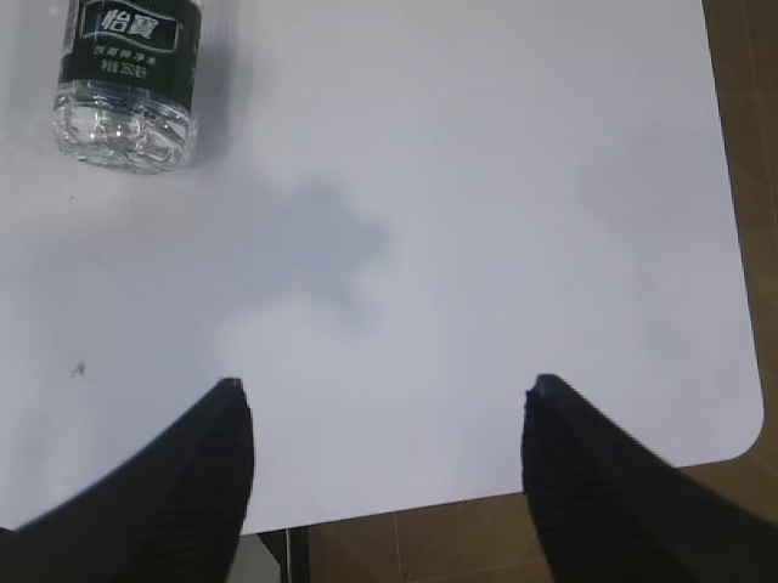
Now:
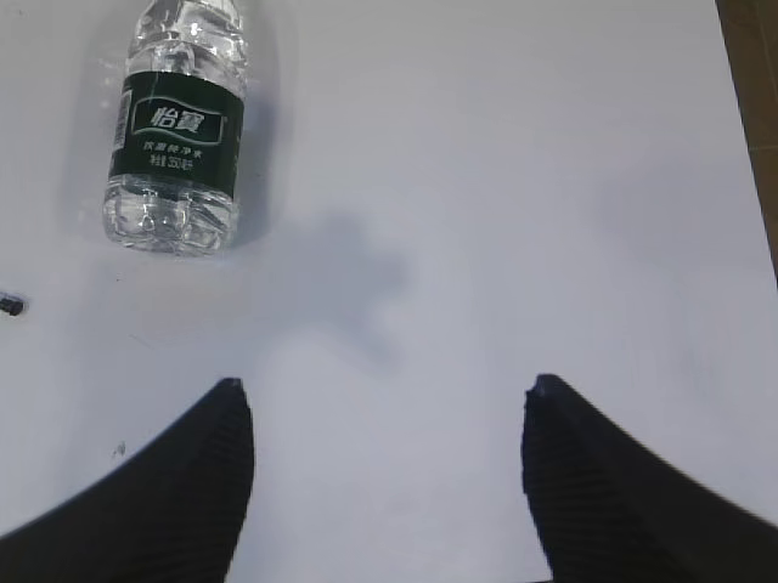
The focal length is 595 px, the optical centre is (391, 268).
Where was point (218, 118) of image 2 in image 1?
[173, 24]
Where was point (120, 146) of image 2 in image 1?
[70, 50]
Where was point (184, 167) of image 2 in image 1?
[137, 74]
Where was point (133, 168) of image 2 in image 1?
[83, 74]
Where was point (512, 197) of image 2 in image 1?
[477, 125]
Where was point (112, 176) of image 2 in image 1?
[61, 83]
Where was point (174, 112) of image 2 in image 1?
[126, 15]
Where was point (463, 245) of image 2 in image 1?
[427, 173]
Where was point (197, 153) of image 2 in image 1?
[151, 60]
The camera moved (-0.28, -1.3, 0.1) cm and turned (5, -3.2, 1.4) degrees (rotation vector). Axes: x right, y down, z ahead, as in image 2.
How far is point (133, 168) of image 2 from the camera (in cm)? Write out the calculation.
Match in image 1: (83, 74)
Lens distortion: small
Without the rotation = (83, 74) rotated by (-5, 3.2, -1.4) degrees = (127, 141)
Shift in y = 141 - 168 = -27 px
Pixels from centre = 141 - 268 = -127 px
Depth = (focal length * move down - pixels from centre * move ahead) / shift = (595 * (-1.3) - (-127) * 0.1) / (-27) = (-773.5 - (-12.7)) / (-27) = -760.8 / (-27) = 28.2 cm
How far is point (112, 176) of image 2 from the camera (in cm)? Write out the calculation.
Match in image 1: (61, 83)
Lens distortion: small
Without the rotation = (61, 83) rotated by (-5, 3.2, -1.4) degrees = (106, 150)
Shift in y = 150 - 176 = -26 px
Pixels from centre = 150 - 268 = -118 px
Depth = (focal length * move down - pixels from centre * move ahead) / shift = (595 * (-1.3) - (-118) * 0.1) / (-26) = (-773.5 - (-11.8)) / (-26) = -761.7 / (-26) = 29.3 cm
